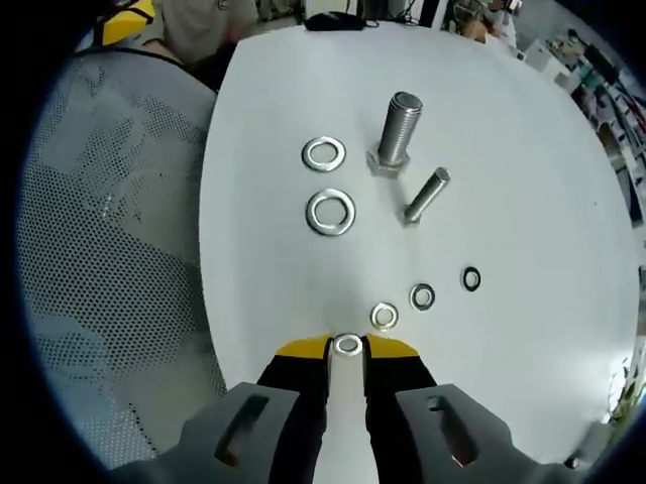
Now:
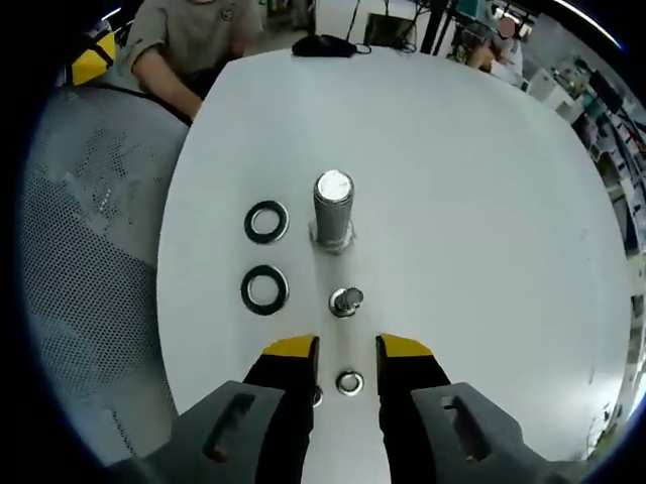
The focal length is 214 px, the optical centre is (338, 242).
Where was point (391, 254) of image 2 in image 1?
hidden
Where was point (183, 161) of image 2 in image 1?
[216, 121]
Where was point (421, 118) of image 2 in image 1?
[435, 80]
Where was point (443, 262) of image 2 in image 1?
[477, 188]
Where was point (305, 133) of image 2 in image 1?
[339, 89]
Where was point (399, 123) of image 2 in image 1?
[418, 83]
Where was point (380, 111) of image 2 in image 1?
[399, 73]
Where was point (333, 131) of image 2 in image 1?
[364, 88]
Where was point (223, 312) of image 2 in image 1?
[284, 243]
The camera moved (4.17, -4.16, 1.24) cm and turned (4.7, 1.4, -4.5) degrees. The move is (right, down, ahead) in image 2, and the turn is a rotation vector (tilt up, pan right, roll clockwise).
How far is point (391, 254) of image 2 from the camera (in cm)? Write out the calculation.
Match in image 1: hidden, so can't triangulate
Estimated depth ≈ 15.4 cm
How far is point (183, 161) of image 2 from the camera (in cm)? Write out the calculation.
Match in image 1: (216, 121)
Lens distortion: too large to triangulate
Estimated depth ≈ 17.8 cm
